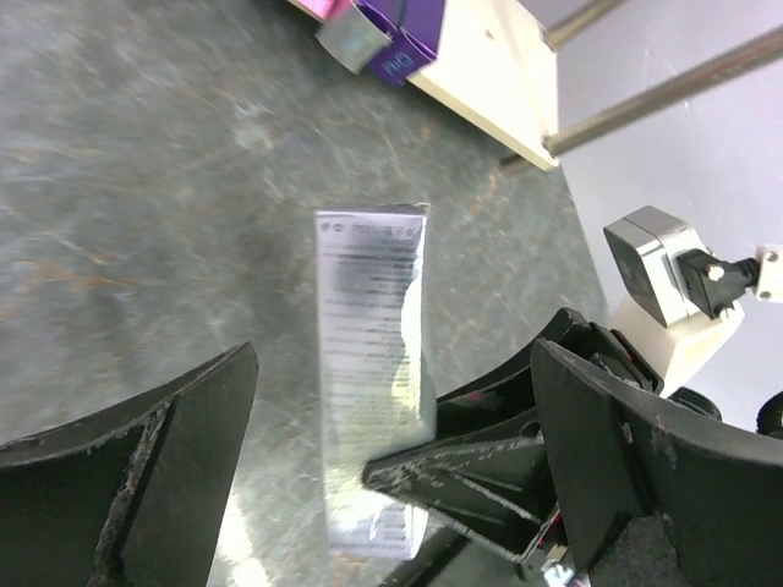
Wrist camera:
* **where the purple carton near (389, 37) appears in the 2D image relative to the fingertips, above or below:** above
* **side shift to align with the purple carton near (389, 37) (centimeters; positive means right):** -0.4
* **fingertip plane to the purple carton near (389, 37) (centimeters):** 29.0
